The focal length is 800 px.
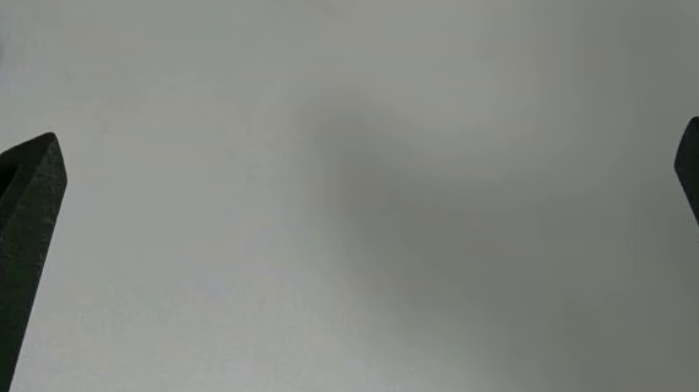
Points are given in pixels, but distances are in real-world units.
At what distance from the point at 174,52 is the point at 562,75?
0.12 m

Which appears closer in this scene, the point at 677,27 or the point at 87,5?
the point at 677,27

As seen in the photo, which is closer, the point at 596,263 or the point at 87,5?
the point at 596,263

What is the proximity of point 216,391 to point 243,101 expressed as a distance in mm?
93

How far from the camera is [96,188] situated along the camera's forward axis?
26.1cm

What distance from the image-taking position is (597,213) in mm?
244

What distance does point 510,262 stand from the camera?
244 mm

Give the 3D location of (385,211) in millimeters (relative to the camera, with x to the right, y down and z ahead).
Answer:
(11, 5, 250)

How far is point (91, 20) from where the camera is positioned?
0.27m

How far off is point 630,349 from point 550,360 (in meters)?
0.02

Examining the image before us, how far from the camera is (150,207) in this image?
25.8cm

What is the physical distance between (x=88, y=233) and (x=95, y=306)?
0.02m

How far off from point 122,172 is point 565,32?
149 millimetres

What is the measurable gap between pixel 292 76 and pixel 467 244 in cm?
7.7

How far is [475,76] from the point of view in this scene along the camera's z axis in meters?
0.25

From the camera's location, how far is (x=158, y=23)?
26.6cm

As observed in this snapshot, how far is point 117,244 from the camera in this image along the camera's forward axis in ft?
0.84

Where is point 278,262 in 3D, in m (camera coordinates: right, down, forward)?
(-0.023, 0.021, 0.252)

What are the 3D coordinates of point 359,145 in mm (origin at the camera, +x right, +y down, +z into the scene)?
(3, -16, 254)

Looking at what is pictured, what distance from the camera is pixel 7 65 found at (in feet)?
0.88
